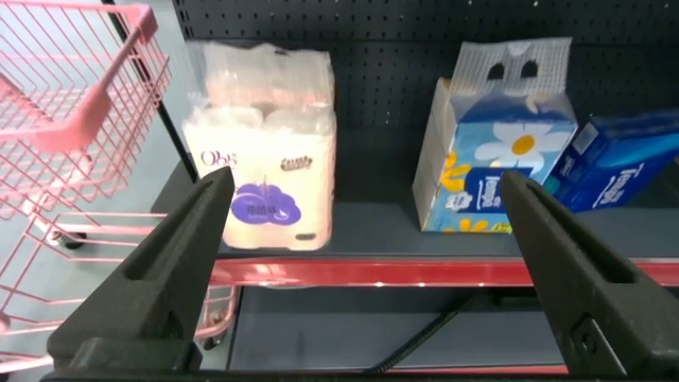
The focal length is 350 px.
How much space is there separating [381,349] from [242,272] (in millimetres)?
450

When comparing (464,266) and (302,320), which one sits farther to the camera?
(302,320)

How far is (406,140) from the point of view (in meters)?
0.639

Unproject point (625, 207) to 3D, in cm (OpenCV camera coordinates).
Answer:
(46.5, 2.3, 56.6)

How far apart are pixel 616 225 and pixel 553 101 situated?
0.287 m

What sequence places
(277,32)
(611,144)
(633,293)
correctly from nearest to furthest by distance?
(633,293) < (611,144) < (277,32)

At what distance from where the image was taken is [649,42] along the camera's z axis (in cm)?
54.2

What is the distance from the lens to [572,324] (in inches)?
3.35

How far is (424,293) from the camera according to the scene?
869mm

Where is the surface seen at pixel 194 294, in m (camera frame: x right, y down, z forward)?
(-0.038, 0.027, 0.091)

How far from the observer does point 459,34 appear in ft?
1.742

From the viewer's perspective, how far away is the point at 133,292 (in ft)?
0.238

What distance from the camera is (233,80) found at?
1.181 ft

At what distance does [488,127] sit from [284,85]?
21.8 cm

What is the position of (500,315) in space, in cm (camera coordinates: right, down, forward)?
(39.2, 29.9, 84.8)

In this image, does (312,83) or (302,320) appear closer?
(312,83)

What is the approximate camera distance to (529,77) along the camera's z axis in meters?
0.386

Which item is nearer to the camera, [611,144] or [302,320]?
[611,144]

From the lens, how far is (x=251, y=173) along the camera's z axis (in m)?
0.386

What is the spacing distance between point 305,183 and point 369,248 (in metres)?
0.157

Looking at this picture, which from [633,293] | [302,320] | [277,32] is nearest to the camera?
[633,293]

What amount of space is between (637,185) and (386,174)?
14.57 inches

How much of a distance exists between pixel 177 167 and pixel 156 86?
0.788 metres
